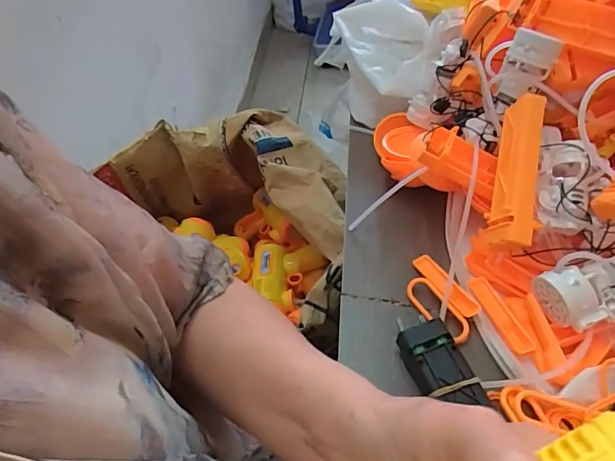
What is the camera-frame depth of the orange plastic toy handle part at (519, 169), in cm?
31.4
